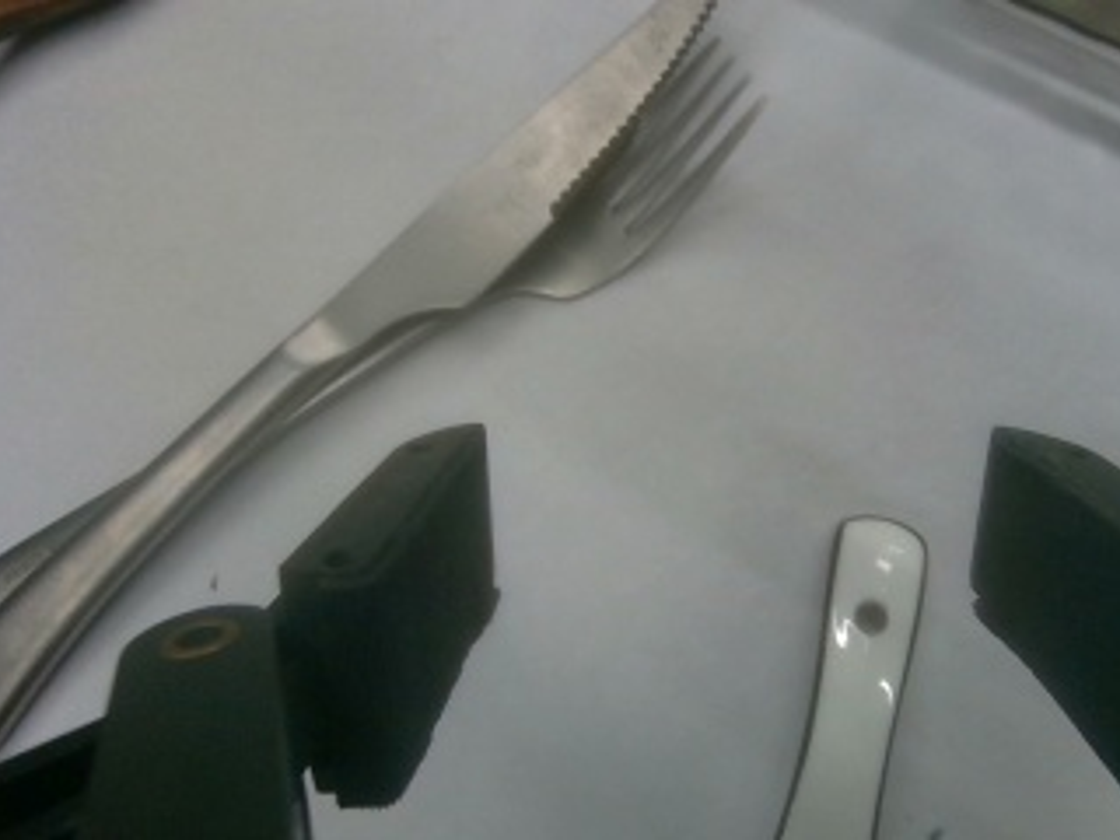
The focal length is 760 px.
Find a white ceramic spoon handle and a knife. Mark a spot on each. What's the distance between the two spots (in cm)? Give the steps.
White ceramic spoon handle: at (862, 684), depth ≈ 14.3 cm
Knife: at (449, 225), depth ≈ 15.6 cm
Difference in the image plane ≈ 12.1 cm
Depth difference = 15.6 - 14.3 = 1.3 cm
Distance = sqrt(difference in the image plane^2 + depth difference^2) = sqrt(12.1^2 + 1.3^2) = 12.2 cm
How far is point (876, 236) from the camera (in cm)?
16.4
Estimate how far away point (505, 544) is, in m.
0.15
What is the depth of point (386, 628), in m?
0.07
